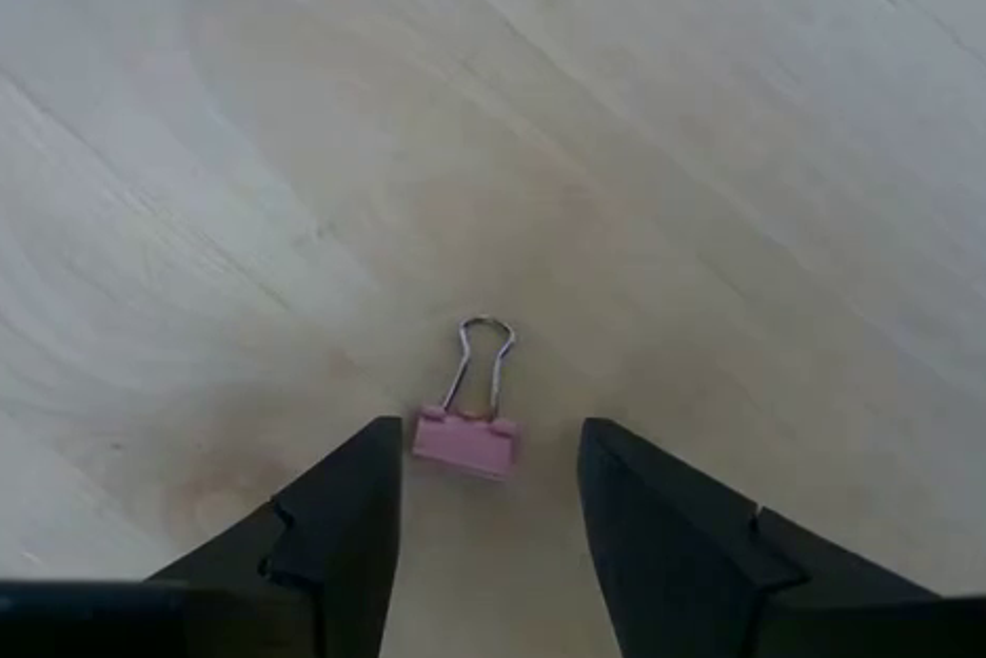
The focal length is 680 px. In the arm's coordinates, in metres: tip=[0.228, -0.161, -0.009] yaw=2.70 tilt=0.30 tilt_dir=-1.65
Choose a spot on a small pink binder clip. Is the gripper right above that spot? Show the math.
Small pink binder clip: pixel (470, 441)
Spot straight below the gripper: (495, 446)
Offset right in the picture ~ -0.004 m
Offset up in the picture ~ 0.001 m
Picture right, in the arm's axes = (cos(yaw), sin(yaw)) = (cos(2.70), sin(2.70)) = (-0.904, 0.427)
Picture up, in the arm's axes = (-sin(yaw), cos(yaw)) = (-0.427, -0.904)
Move = offset right * picture right + offset up * picture up = -0.004 * (-0.904, 0.427) + 0.001 * (-0.427, -0.904) = (0.003, -0.003) m
New position = tip + move = (0.228, -0.161) + (0.003, -0.003) = (0.231, -0.164) m
Distance to move = sqrt(0.003**2 + (-0.003)**2) = 0.004 m
Lined up (within 0.02 m)? 0.004 < 0.02, so yes
